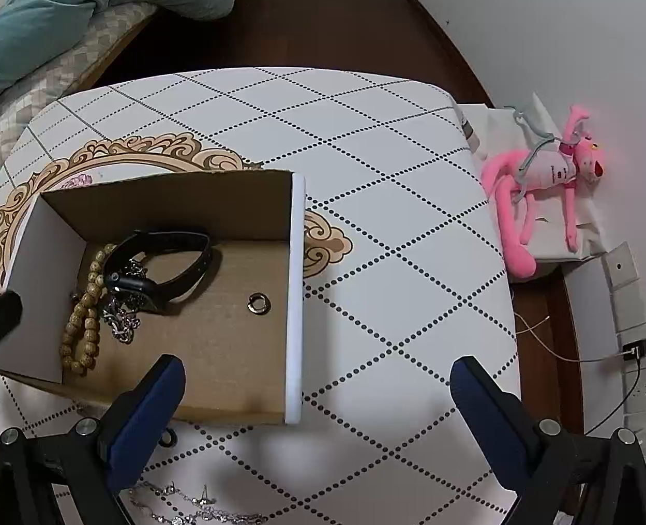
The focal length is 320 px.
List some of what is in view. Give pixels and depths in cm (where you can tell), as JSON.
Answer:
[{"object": "black watch", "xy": [163, 259], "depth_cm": 20.5}, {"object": "pink plush toy", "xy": [547, 179], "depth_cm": 54.8}, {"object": "small ring", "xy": [167, 437]}, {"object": "open cardboard box", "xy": [163, 197], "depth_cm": 16.8}, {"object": "table", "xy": [371, 174], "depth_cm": 25.2}, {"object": "silver chain", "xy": [122, 319]}]

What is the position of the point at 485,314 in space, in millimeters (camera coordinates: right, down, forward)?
(118, 37, 208)

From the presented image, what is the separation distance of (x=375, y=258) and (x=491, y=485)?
186mm

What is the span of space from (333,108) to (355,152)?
6.3 cm

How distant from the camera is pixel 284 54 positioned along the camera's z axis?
3.516 feet

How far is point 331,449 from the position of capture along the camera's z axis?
0.547 feet

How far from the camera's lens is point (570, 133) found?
0.496m

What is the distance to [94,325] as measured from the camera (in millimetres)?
177

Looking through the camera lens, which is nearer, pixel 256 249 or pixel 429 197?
pixel 256 249

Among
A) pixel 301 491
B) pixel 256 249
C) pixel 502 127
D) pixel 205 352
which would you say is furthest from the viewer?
pixel 502 127

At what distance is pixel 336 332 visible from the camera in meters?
0.197

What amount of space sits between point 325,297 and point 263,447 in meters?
0.103

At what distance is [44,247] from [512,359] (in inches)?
13.27

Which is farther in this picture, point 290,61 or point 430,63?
point 430,63

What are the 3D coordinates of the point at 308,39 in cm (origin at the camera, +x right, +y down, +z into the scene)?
(-5.8, -97.0, 114.2)

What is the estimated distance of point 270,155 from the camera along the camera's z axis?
25.3cm

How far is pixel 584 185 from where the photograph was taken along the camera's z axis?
1.703 ft

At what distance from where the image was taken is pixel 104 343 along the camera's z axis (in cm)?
17.7
